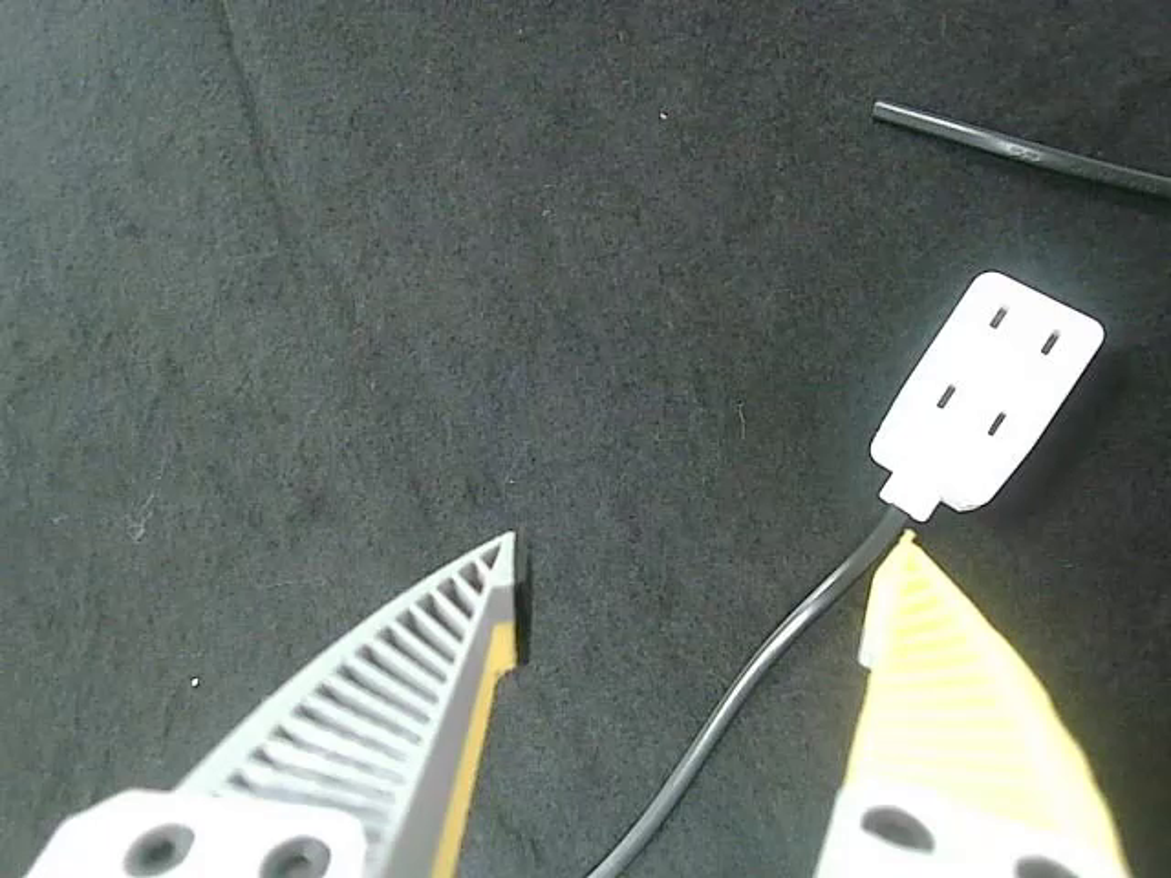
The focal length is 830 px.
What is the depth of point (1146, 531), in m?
0.196
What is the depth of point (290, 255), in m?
0.273
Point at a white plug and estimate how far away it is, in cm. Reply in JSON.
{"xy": [1010, 352], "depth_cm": 18.9}
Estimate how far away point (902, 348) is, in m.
0.216
